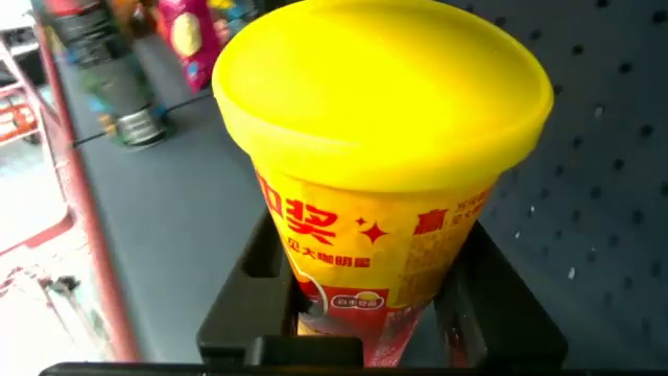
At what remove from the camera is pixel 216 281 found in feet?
0.915

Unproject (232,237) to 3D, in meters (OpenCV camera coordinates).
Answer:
(-0.091, 0.043, 0.308)

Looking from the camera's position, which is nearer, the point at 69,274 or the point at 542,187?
the point at 542,187

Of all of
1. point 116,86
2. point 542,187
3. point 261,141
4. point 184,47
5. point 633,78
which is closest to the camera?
point 261,141

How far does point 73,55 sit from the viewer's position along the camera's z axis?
294 millimetres

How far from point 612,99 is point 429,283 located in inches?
8.02

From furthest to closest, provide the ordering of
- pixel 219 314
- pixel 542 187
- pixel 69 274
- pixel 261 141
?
pixel 69 274 > pixel 542 187 > pixel 219 314 > pixel 261 141

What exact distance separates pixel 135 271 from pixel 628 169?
0.362 m

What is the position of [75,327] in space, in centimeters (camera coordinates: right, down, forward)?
(-87.8, 46.5, 116.3)

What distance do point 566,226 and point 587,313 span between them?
69 mm

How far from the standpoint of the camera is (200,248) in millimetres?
301

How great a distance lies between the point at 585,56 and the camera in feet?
0.687

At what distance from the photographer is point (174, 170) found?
1.195 feet

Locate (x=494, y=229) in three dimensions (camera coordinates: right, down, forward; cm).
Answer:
(14.5, 3.6, 31.3)

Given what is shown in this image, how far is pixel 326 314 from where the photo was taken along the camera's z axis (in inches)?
3.45

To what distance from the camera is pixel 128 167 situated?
14.49 inches

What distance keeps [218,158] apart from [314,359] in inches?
13.51

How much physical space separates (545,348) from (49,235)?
0.734m

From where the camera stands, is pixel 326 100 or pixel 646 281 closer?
pixel 326 100

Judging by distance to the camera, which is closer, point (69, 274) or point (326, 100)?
point (326, 100)

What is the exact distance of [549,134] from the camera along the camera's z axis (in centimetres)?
24.4

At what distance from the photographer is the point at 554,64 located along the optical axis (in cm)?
22.6
